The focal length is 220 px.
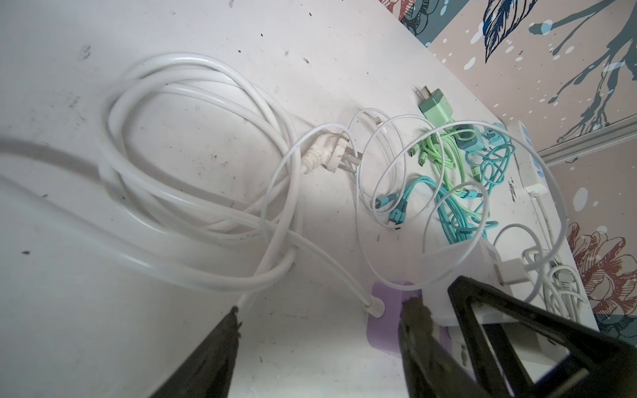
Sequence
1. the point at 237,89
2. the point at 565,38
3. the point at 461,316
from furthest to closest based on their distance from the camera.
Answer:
the point at 565,38 → the point at 237,89 → the point at 461,316

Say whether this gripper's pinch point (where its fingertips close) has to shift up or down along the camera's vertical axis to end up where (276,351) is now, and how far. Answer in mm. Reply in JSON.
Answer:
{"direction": "down", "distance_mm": 42}

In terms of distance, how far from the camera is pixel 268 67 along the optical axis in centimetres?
21.2

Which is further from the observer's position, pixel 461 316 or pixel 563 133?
pixel 563 133

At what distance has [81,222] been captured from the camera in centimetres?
11.2

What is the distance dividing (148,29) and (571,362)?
0.982 feet

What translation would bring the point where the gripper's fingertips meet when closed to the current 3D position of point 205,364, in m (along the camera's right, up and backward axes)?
(-0.033, 0.003, 0.027)

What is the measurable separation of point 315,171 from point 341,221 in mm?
48

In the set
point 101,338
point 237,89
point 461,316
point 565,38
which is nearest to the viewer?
point 101,338

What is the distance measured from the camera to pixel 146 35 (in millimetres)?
159

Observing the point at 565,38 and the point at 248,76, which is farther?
the point at 565,38

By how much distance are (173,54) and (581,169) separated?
1.003 metres

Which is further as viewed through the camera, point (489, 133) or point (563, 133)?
point (563, 133)

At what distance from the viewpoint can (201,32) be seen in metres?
0.185

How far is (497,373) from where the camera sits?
0.113m

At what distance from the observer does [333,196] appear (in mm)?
207

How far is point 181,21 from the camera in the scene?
178 mm

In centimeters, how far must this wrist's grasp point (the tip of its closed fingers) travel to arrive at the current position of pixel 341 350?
9.1

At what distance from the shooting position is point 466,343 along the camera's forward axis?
0.420 feet

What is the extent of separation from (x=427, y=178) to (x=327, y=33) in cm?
21.4

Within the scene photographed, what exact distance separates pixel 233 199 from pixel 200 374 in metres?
0.105

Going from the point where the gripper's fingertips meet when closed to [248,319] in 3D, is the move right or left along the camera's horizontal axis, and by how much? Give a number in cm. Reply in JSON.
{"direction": "left", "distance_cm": 4.2}

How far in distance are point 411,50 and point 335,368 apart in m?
0.477

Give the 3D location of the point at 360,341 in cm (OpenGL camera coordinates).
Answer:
(3.4, -10.7, -17.4)

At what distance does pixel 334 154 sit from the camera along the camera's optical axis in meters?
0.197

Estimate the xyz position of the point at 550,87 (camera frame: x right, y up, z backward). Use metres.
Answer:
(0.581, 0.248, -0.555)

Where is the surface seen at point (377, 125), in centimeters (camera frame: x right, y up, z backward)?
(7.5, 8.1, -27.9)
